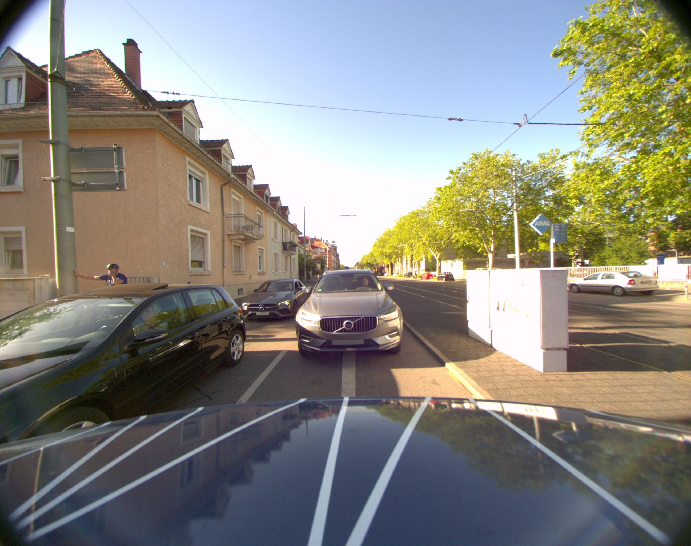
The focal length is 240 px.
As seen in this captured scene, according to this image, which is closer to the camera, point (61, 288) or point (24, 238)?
point (61, 288)

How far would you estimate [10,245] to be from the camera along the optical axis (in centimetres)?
946

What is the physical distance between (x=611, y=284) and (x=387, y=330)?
17.9 metres

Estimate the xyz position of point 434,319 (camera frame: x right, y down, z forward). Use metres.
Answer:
(2.80, 1.40, 7.77)

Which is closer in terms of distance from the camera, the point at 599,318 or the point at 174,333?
the point at 174,333

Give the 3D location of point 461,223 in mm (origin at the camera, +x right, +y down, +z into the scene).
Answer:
(14207, -6530, 30116)

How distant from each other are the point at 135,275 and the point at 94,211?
9.27ft

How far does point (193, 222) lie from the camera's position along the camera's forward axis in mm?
11445

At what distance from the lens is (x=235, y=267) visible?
16.0 m

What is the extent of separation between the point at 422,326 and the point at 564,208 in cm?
2697

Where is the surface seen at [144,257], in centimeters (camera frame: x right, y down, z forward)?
(-772, -71, 925)

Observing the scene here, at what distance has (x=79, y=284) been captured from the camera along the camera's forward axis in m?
6.04

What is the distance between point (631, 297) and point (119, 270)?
25.0 m

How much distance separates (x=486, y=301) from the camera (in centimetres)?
446

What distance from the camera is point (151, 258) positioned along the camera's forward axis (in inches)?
363

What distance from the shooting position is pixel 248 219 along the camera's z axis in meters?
15.1

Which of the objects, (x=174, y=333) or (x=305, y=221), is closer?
(x=174, y=333)

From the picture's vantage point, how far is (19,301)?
19.0 ft

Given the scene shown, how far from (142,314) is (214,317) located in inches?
52.3

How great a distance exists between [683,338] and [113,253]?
1660 centimetres

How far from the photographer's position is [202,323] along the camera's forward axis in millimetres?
4044

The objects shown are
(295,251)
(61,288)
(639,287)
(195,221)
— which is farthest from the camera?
(295,251)

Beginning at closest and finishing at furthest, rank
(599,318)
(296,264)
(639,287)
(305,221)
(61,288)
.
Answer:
(61,288), (599,318), (639,287), (296,264), (305,221)
